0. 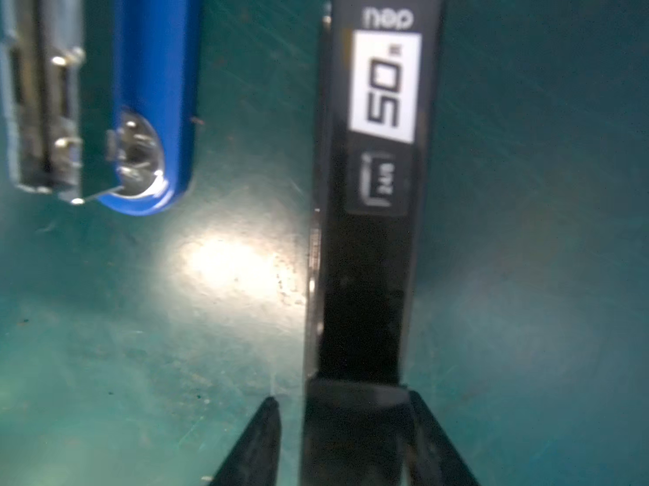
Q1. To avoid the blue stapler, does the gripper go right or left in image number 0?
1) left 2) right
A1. 2

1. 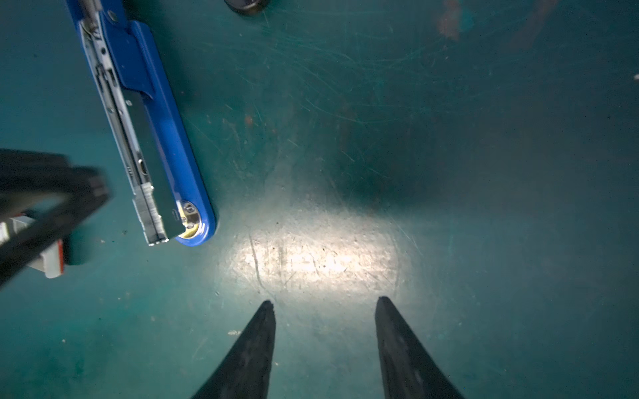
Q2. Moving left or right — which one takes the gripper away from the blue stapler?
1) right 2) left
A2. 1

